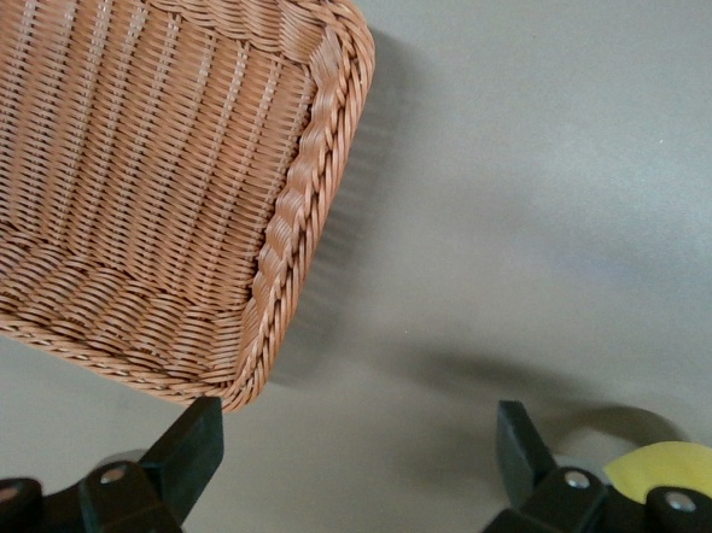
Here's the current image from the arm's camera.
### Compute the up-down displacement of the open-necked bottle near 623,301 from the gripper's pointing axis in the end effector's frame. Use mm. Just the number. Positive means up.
can't see any open-necked bottle

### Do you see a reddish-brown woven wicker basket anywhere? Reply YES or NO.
YES

